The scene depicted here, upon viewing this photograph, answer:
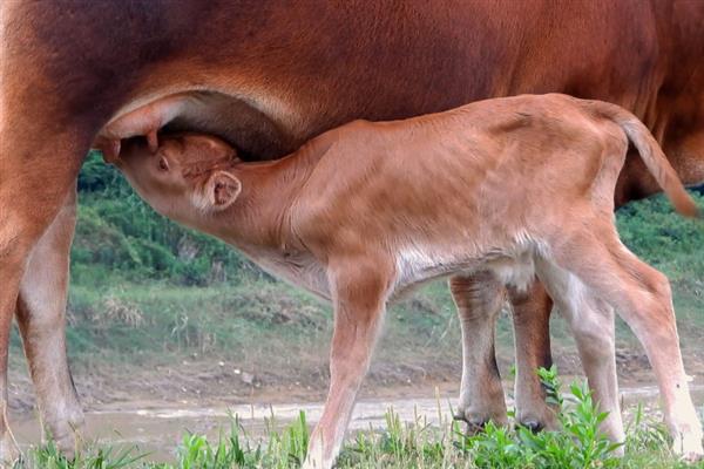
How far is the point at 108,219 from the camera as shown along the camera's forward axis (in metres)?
25.4

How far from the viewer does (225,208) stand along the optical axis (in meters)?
12.0

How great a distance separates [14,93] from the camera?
34.7 feet

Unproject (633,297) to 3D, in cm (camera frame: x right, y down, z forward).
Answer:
(95, 21, 1110)

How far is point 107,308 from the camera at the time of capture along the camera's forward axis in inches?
914

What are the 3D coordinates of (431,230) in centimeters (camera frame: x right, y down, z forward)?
(28, -1, 1143)

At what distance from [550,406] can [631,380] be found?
1029cm

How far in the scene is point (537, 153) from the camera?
37.6 ft

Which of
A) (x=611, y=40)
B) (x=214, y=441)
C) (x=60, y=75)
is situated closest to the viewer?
(x=60, y=75)

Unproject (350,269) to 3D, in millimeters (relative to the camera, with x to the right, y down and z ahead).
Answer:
(-6, 119, 11264)

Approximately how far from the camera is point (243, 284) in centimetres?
2483

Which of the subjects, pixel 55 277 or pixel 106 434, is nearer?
pixel 55 277

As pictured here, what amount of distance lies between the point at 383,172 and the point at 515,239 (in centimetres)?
54

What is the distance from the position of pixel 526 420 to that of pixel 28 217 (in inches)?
118

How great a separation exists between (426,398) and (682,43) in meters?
8.95

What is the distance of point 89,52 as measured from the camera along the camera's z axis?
34.9 feet

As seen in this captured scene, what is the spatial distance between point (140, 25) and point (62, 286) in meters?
1.69

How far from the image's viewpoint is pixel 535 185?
11.4 metres

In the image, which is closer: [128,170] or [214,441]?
[128,170]

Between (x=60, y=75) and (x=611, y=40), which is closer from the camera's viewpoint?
(x=60, y=75)

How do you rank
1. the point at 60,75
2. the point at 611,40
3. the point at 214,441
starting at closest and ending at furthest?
the point at 60,75 → the point at 611,40 → the point at 214,441

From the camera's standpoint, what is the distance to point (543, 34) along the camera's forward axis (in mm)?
12551

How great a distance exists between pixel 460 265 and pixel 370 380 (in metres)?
11.7
